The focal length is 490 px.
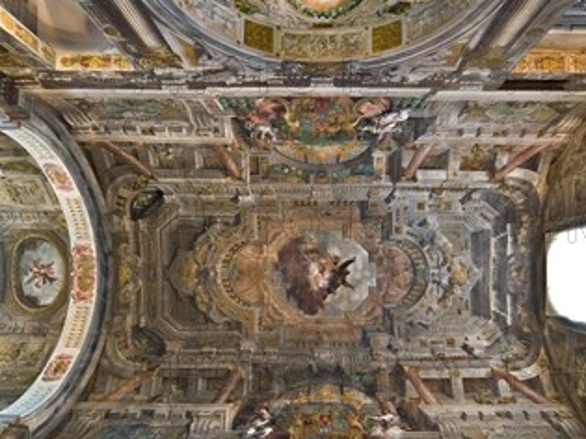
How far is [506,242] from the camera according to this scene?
13.6m

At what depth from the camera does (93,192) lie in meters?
12.4

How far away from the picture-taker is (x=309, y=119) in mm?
11593

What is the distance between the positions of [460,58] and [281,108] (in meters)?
3.91

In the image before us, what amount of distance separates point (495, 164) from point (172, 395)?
1039 cm

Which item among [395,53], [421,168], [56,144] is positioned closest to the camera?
[395,53]

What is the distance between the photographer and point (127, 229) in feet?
44.7

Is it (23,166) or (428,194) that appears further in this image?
(428,194)

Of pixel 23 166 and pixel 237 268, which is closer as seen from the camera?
pixel 23 166

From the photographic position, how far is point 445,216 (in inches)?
586

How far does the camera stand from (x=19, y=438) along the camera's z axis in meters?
9.46

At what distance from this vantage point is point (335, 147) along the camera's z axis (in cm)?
1270

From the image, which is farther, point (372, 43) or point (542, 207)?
point (542, 207)

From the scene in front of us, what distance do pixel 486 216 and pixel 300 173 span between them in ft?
18.5

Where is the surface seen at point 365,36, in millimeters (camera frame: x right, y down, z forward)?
(1396, -3408, 9664)

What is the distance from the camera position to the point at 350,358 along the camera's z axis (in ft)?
43.8

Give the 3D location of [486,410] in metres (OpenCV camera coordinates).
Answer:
(4.58, 4.51, 10.96)

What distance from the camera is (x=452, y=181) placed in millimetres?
13328

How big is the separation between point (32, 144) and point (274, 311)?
7.69 metres

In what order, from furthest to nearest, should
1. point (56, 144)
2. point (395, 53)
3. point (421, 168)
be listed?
point (421, 168)
point (56, 144)
point (395, 53)

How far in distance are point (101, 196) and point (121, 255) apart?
5.91 ft

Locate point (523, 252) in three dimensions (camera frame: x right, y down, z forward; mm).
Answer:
(6317, 918, 13093)

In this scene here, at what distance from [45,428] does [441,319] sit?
35.2 feet
